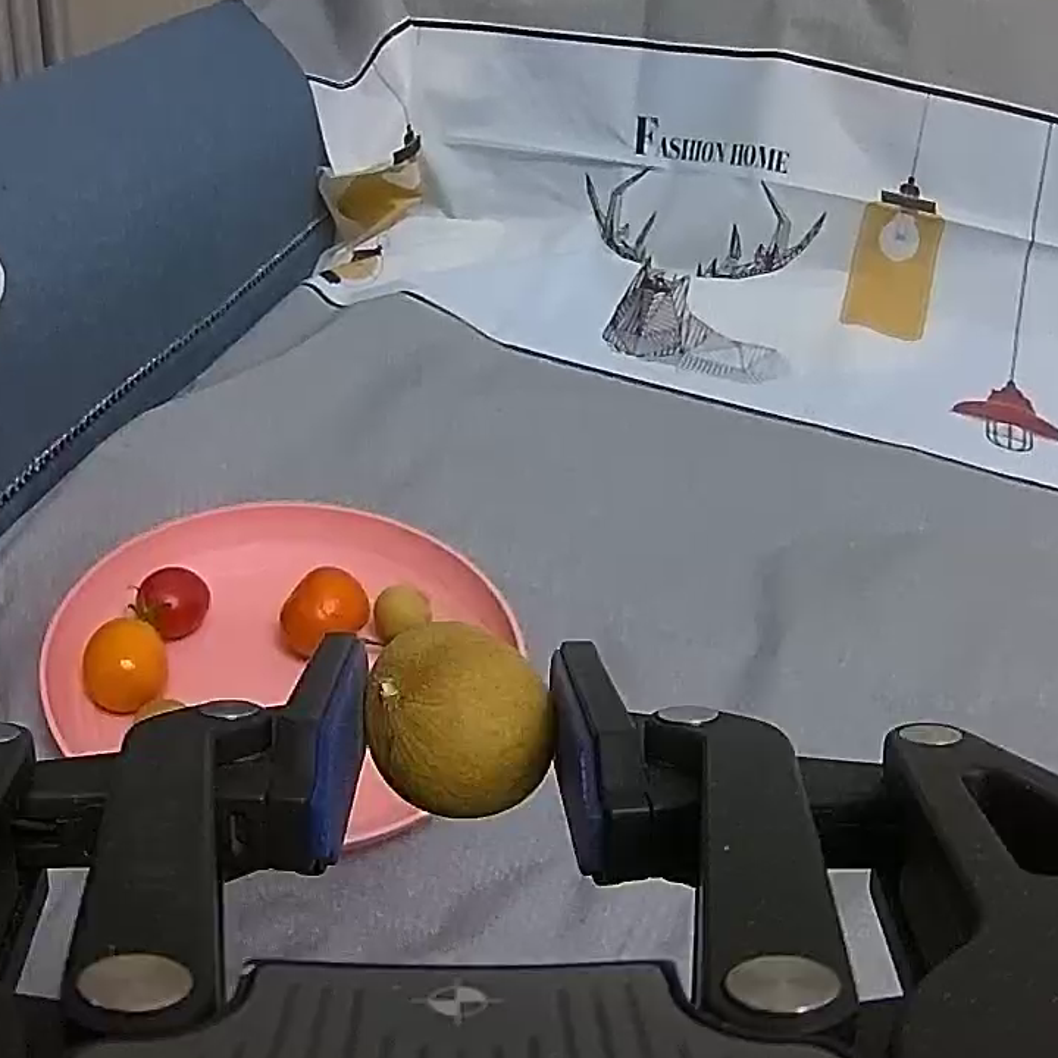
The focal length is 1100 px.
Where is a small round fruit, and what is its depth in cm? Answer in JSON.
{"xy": [328, 600], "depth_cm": 45.2}
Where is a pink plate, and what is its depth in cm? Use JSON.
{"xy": [247, 553], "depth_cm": 51.0}
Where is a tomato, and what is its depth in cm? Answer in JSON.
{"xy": [174, 600], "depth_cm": 45.9}
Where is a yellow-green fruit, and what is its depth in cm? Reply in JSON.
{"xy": [459, 719], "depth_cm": 12.5}
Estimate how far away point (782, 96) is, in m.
0.740
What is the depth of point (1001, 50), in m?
0.682
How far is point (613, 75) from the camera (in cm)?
78.1
